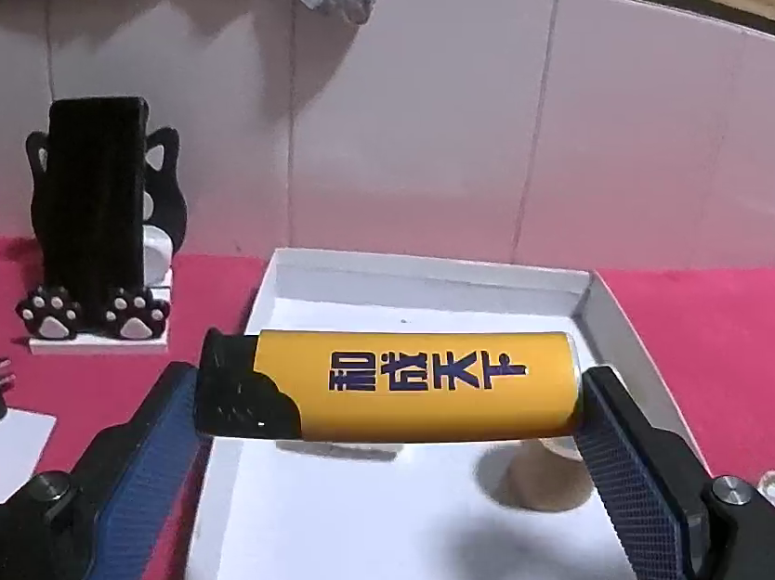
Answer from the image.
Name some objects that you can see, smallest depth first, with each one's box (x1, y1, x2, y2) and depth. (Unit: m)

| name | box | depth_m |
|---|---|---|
| black phone | [30, 97, 148, 308] | 0.349 |
| black cat phone stand | [17, 97, 187, 342] | 0.350 |

